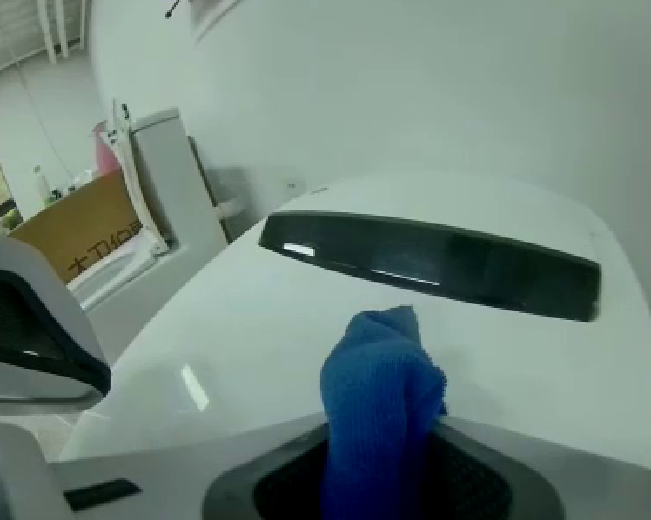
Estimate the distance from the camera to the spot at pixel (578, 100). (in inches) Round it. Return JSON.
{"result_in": 7}
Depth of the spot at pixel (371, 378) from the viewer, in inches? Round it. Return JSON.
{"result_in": 3}
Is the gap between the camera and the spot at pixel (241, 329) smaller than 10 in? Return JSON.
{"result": true}
